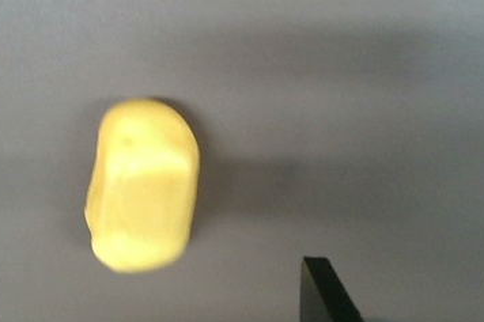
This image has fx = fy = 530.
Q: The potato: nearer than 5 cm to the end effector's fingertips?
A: No.
